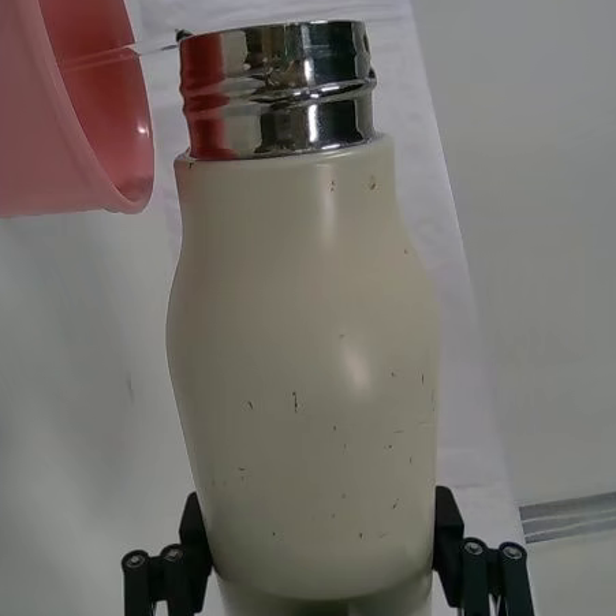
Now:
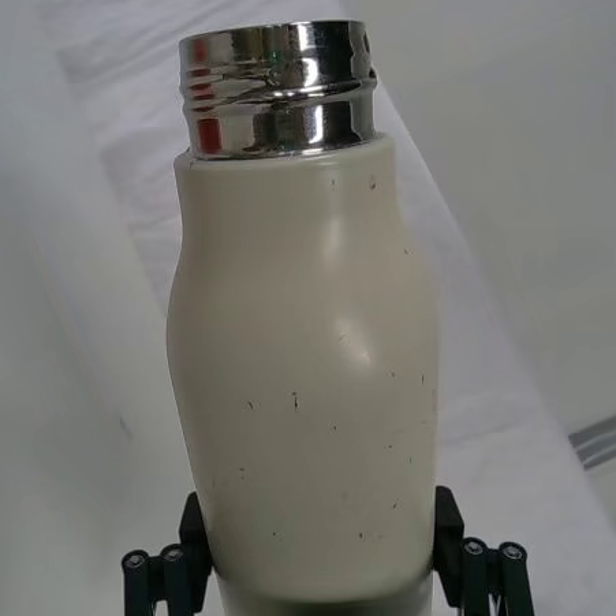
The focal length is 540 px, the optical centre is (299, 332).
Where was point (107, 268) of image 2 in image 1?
[138, 231]
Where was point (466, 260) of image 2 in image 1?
[472, 320]
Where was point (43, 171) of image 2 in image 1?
hidden
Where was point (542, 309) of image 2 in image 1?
[518, 384]
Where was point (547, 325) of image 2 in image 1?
[517, 401]
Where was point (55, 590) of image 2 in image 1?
[52, 542]
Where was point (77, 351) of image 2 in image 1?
[104, 305]
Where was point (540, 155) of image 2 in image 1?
[552, 242]
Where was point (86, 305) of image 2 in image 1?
[118, 262]
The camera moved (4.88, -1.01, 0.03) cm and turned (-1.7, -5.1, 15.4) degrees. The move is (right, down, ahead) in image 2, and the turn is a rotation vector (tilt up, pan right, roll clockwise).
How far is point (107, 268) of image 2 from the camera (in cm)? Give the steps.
Match in image 1: (138, 231)
Lens distortion: small
Without the rotation = (138, 231) rotated by (1.7, 5.1, -15.4) degrees = (165, 256)
Parallax in x = 165 − 107 = 58 px
Pixels from centre = 165 − 299 = -134 px
Depth = (focal length × move right − pixels from centre × move ahead) / parallax = (540 × 4.88 − (-134) × 0.03) / 58 = (2635.2 − (-4.02)) / 58 = 2639.22 / 58 = 45.5 cm
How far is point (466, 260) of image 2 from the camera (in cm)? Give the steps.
Match in image 1: (472, 320)
Lens distortion: small
Without the rotation = (472, 320) rotated by (1.7, 5.1, -15.4) degrees = (515, 250)
Parallax in x = 515 − 466 = 49 px
Pixels from centre = 515 − 299 = 216 px
Depth = (focal length × move right − pixels from centre × move ahead) / parallax = (540 × 4.88 − 216 × 0.03) / 49 = (2635.2 − 6.48) / 49 = 2628.72 / 49 = 53.6 cm
